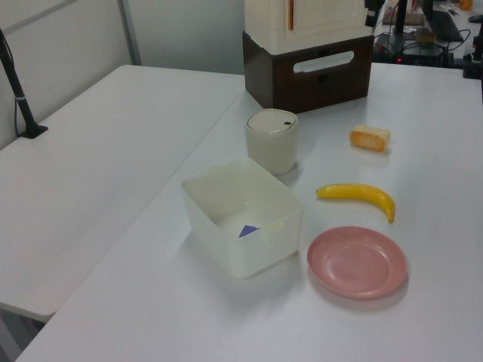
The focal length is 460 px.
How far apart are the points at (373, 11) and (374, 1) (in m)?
0.045
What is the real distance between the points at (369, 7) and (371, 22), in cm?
4.0
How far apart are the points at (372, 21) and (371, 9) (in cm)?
3.1
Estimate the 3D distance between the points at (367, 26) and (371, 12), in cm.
3.4
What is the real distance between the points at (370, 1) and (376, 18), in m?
0.060
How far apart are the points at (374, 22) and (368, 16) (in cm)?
1.9
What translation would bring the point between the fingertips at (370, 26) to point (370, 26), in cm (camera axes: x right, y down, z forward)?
-0.2, 0.2, -0.7
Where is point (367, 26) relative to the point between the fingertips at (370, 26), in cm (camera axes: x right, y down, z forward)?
-0.6, 0.1, -0.4
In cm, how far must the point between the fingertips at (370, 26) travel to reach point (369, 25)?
0.8
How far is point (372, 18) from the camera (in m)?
1.023
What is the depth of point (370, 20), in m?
1.030
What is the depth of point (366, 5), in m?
0.994
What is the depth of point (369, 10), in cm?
101.7
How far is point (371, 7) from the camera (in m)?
0.995
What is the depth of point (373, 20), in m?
1.030
